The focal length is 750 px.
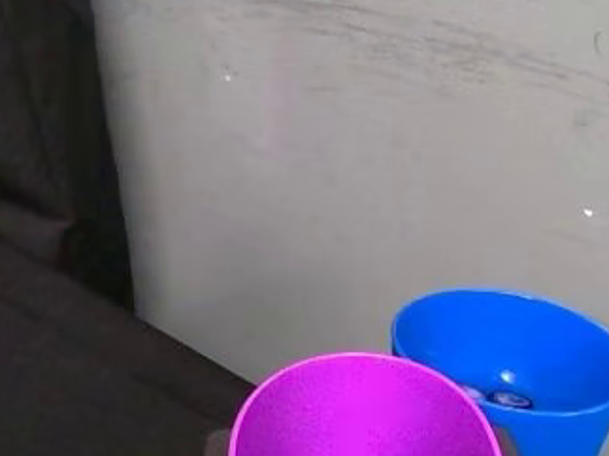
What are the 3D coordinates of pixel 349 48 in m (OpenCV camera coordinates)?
(0.040, -0.159, 0.654)

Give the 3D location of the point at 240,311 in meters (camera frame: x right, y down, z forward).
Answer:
(-0.080, 0.104, 0.931)

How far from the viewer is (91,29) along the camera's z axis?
0.777 meters

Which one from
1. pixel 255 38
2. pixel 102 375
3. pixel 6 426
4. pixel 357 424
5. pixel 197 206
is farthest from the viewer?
pixel 197 206

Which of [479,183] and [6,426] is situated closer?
[6,426]

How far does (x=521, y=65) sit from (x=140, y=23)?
1.561ft

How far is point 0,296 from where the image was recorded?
1.795 feet

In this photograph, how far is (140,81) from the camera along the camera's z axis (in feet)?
2.928

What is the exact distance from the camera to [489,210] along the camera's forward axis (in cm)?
61.6

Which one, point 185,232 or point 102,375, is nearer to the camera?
point 102,375

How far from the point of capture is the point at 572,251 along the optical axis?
22.73 inches

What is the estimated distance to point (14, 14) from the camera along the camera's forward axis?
2.266ft

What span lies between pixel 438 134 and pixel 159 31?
376mm

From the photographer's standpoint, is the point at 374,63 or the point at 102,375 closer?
the point at 102,375

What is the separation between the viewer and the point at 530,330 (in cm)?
27.9

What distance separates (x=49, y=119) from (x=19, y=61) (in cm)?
6.5

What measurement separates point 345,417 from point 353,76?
0.528 m

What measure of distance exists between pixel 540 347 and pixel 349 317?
20.37 inches

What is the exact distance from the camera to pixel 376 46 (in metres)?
0.634

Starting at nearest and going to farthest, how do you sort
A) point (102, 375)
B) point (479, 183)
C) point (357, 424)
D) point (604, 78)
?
1. point (357, 424)
2. point (102, 375)
3. point (604, 78)
4. point (479, 183)

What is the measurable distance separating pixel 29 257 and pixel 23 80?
0.209m

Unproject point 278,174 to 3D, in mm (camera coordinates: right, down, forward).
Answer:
(-28, -57, 783)

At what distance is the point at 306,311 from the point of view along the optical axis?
0.835m
